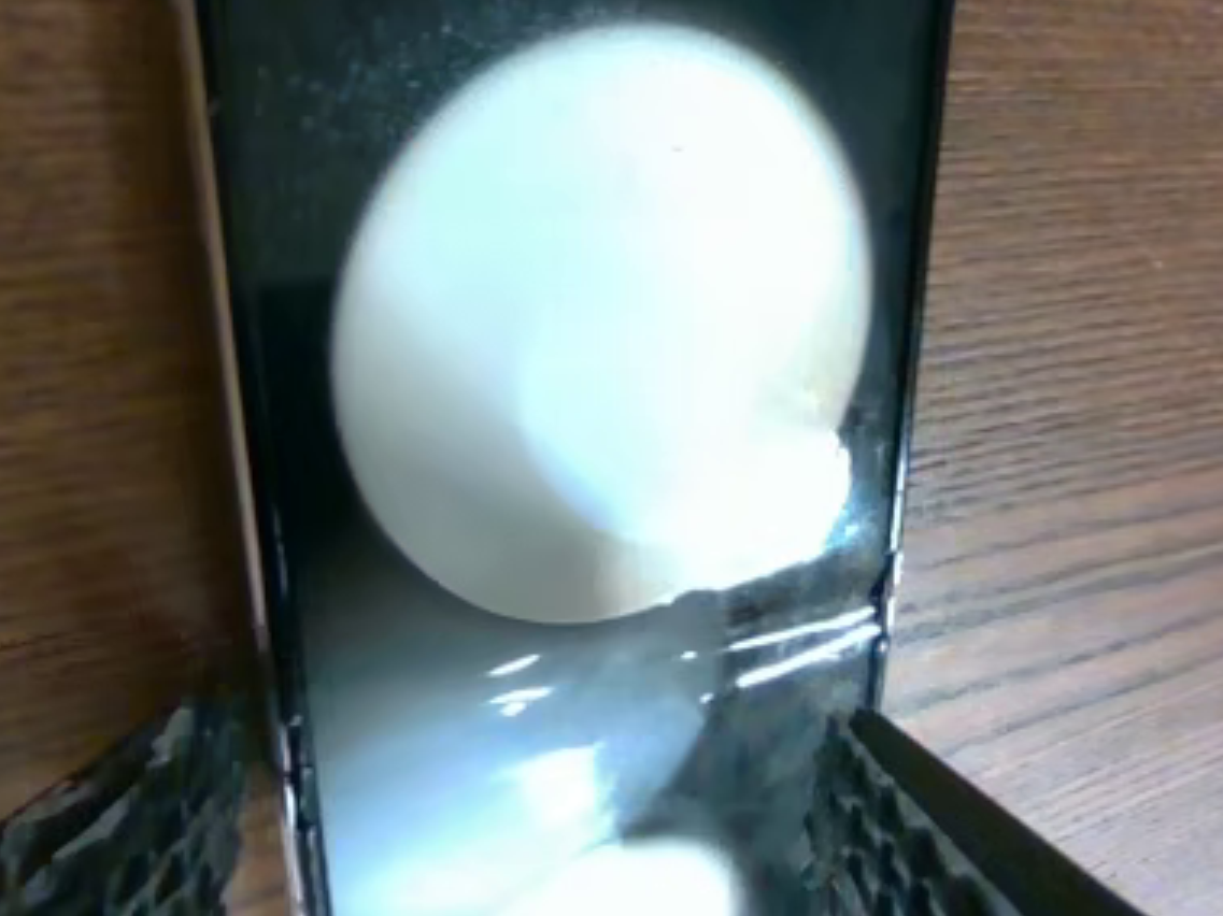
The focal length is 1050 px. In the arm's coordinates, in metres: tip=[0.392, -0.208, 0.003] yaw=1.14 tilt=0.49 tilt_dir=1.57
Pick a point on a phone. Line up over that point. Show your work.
Phone: pixel (566, 20)
Spot straight below the gripper: (512, 732)
Gap right in the picture ≈ 0.003 m
Gap up in the picture ≈ 0.064 m
Picture right, in the arm's axes = (cos(yaw), sin(yaw)) = (cos(1.14), sin(1.14)) = (0.418, 0.909)
Picture up, in the arm's axes = (-sin(yaw), cos(yaw)) = (-0.909, 0.418)
Move = gap right × picture right + gap up × picture up = 0.003 × (0.418, 0.909) + 0.064 × (-0.909, 0.418) = (-0.057, 0.029) m
New position = tip + move = (0.392, -0.208) + (-0.057, 0.029) = (0.335, -0.179) m
Length of the move = √((-0.057)² + 0.029²) = 0.064 m
Already lined up (within 0.02 m)? 0.064 ≥ 0.02, so no
